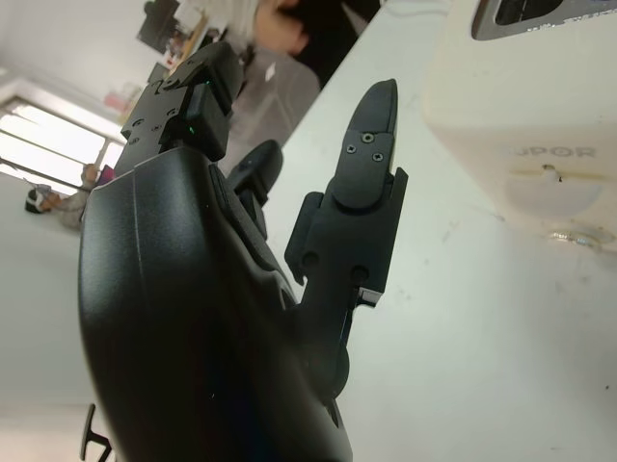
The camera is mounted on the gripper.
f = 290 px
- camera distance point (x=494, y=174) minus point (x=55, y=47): -267.0 centimetres
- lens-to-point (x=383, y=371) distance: 28.5 centimetres
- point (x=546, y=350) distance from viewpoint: 20.8 centimetres
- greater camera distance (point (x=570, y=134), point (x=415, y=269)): point (x=415, y=269)
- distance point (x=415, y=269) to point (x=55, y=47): 406.7 centimetres
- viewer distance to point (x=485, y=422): 21.9 centimetres
